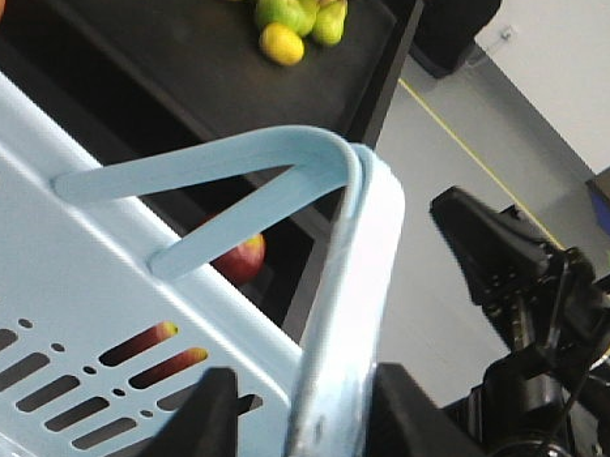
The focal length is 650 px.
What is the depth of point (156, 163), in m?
0.195
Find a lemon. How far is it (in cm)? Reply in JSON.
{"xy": [281, 43], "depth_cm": 104.9}
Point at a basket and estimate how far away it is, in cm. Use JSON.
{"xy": [37, 265], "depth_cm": 24.2}
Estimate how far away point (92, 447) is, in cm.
31.6
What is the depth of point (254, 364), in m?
0.259
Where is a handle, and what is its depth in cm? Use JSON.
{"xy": [324, 163], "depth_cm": 15.9}
